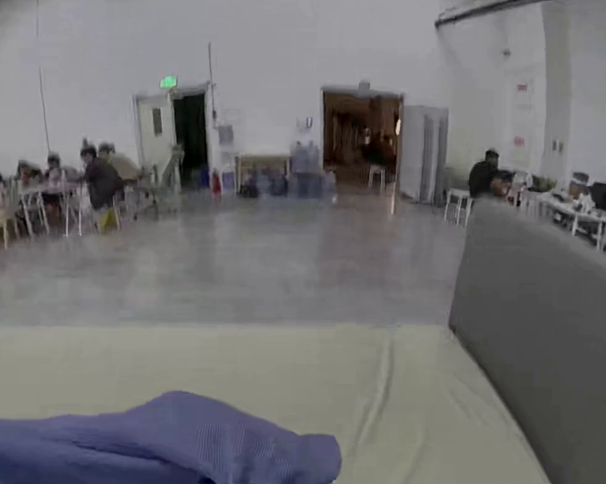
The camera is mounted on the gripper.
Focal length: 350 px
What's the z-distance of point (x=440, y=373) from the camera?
980 millimeters
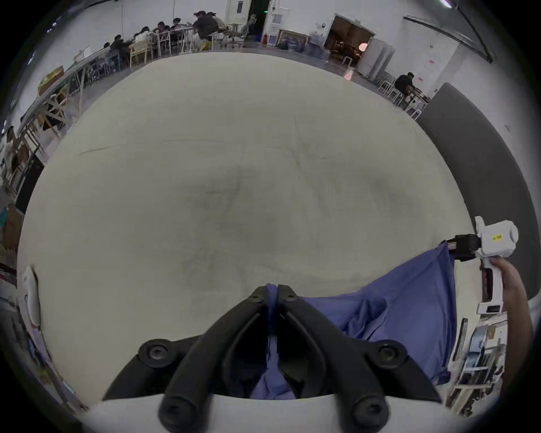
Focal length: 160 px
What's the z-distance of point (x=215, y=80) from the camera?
353 millimeters
